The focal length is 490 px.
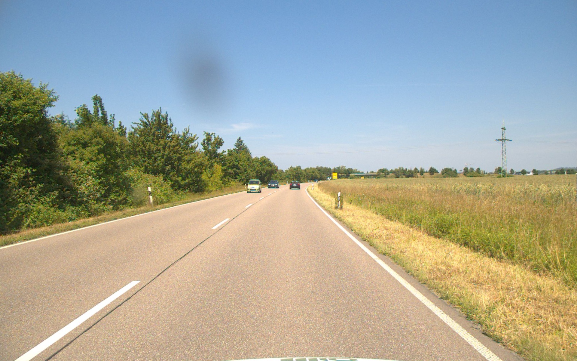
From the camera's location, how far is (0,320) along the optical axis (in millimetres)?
5223

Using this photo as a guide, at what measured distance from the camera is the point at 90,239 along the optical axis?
12.2 m

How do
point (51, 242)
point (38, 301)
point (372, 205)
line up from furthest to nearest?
point (372, 205)
point (51, 242)
point (38, 301)

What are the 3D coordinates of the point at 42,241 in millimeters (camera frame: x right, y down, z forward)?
(-6212, 1498, 12039)

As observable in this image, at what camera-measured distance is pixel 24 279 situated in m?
7.43

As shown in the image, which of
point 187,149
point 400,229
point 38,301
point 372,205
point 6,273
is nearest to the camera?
point 38,301

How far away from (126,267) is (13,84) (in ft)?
43.6

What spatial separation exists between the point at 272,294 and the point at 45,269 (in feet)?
14.1

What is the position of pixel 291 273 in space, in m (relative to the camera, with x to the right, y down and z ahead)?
(-0.02, 1.52, 8.09)

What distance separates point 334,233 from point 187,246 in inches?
186

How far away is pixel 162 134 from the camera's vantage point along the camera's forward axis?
43.5 metres

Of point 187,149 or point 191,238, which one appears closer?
point 191,238

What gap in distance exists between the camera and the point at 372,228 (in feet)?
49.2

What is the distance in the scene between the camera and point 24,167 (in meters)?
18.2

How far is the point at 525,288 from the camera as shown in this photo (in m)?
6.84

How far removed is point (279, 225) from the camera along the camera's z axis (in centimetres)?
1656

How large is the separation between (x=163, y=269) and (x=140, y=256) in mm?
1624

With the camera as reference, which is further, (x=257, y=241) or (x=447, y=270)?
(x=257, y=241)

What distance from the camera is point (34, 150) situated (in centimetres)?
1928

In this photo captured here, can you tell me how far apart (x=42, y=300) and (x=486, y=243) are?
332 inches

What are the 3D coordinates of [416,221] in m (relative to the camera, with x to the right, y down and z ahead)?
(4.12, 1.41, 16.23)

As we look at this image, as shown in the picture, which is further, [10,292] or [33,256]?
[33,256]

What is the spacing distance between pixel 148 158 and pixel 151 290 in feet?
121
